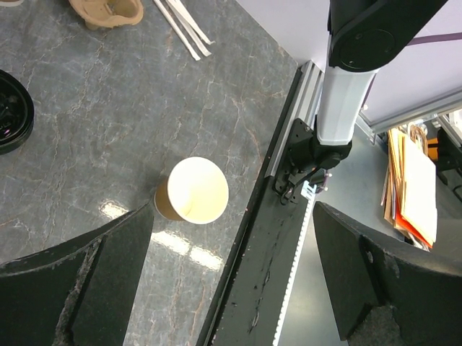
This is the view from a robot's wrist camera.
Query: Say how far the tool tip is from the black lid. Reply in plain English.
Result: The fingertips are 30.8cm from the black lid.
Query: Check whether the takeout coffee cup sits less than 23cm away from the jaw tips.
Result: no
